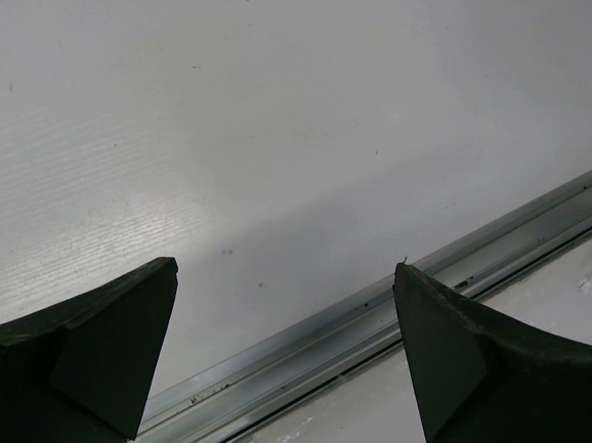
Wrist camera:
depth offset the spot at column 217, row 102 relative to the spot at column 404, row 324 (cm): 21.2
real distance the spot at column 331, row 244 to the spot at column 217, row 102 (cm): 15.8
depth to the spot at column 316, row 127 (cm): 36.3
the spot at column 438, row 309 camera range (cm): 10.0
